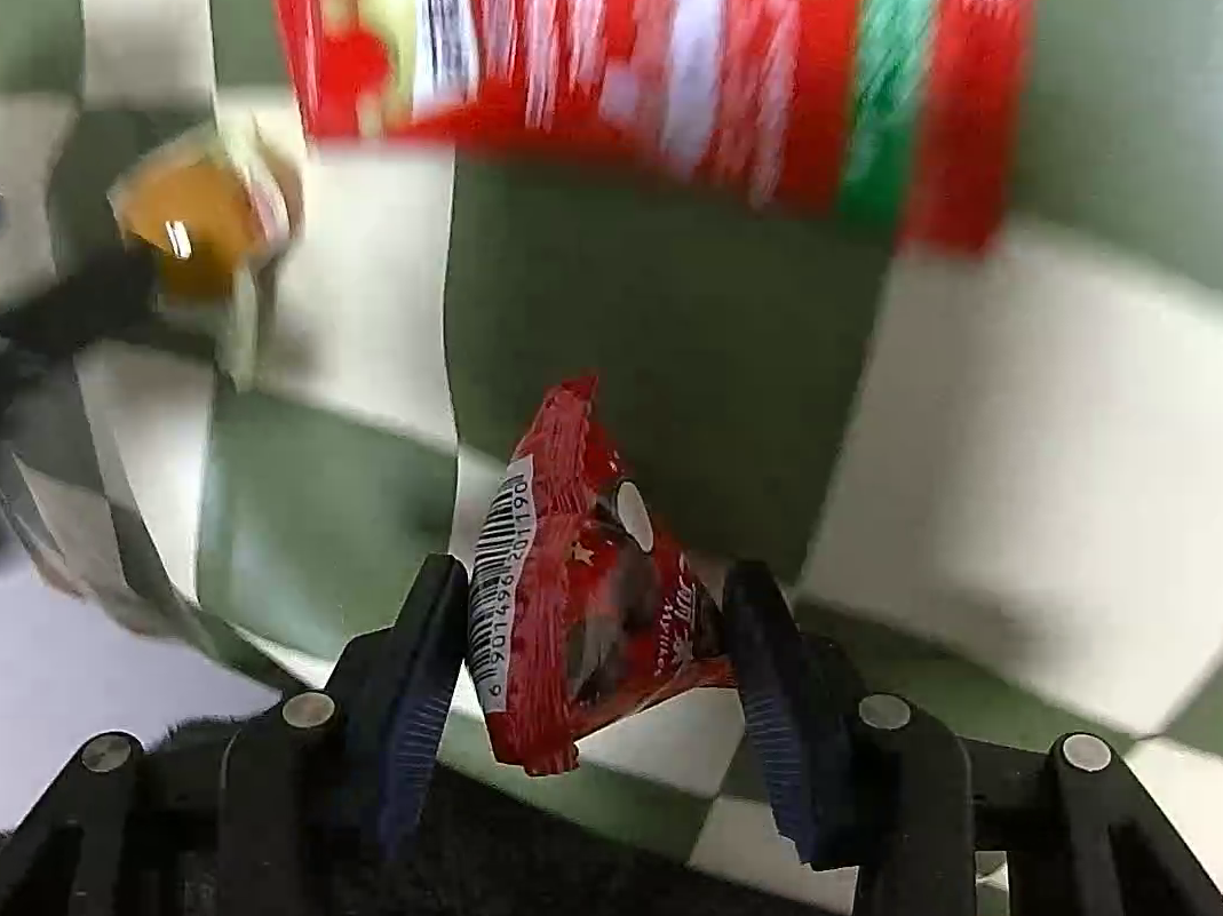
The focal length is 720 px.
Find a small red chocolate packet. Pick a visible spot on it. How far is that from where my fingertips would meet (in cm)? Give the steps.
Where the fingertips would meet: at (612, 600), depth ~ 12.9 cm
Small red chocolate packet: at (595, 620), depth ~ 10.0 cm
Ahead = object depth - fingertip depth = 10.0 - 12.9 = -2.9 cm
Right of the fingertips ~ -0.3 cm
Down from the fingertips ~ -0.5 cm
Total distance = sqrt(ahead**2 + right**2 + down**2) = sqrt((-2.9)**2 + (-0.3)**2 + (-0.5)**2) = 3.0 cm
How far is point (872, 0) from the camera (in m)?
0.088
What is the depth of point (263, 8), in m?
0.127
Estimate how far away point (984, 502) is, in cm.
11.5
